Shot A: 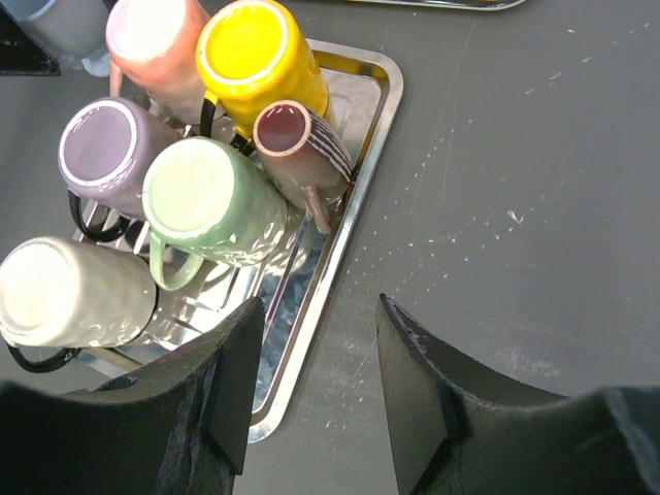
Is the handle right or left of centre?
left
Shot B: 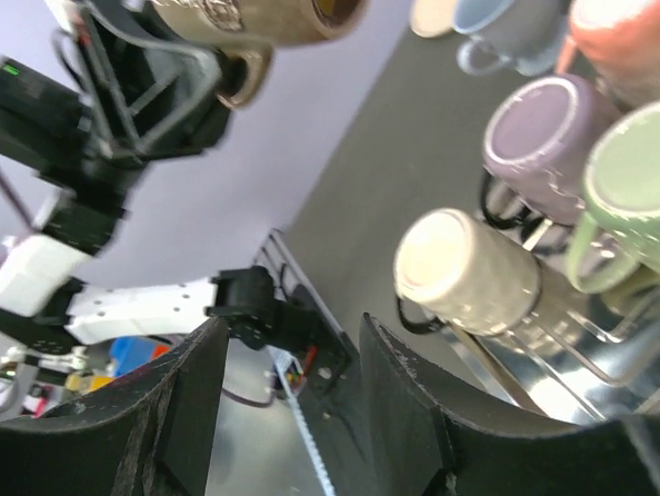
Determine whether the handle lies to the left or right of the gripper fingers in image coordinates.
right
